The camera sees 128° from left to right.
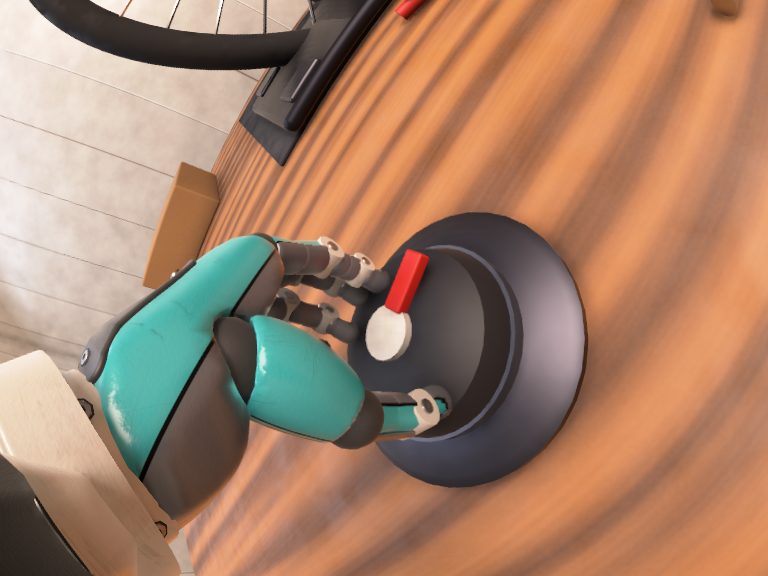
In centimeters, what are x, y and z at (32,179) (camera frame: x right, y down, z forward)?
(-171.5, -52.9, 98.6)

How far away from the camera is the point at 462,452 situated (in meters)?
0.117

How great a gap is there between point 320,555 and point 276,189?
35.0cm

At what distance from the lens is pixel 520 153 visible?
0.142m

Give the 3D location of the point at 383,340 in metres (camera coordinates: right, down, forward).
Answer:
(0.000, 0.018, 0.119)

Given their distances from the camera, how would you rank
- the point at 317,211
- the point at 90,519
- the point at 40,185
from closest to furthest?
the point at 90,519, the point at 317,211, the point at 40,185

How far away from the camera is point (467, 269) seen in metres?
0.114

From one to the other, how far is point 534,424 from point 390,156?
181 mm

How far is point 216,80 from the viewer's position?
1.271 meters

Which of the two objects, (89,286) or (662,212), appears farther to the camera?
(89,286)

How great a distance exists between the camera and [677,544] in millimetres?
57

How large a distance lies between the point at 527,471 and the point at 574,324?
0.056m

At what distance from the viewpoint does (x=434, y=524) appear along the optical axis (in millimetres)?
124

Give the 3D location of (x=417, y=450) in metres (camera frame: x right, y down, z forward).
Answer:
(0.014, 0.068, 0.132)

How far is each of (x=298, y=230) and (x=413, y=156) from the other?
0.433ft

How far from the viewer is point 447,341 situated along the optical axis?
106 mm

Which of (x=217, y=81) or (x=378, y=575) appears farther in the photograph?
(x=217, y=81)

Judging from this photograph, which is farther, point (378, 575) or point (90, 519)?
point (378, 575)

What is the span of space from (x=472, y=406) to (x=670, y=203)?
100 millimetres

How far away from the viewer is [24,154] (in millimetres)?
902

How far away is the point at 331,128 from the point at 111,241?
175.2 centimetres

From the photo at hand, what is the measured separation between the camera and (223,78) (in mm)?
1282

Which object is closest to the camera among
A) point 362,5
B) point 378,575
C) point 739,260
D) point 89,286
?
point 739,260
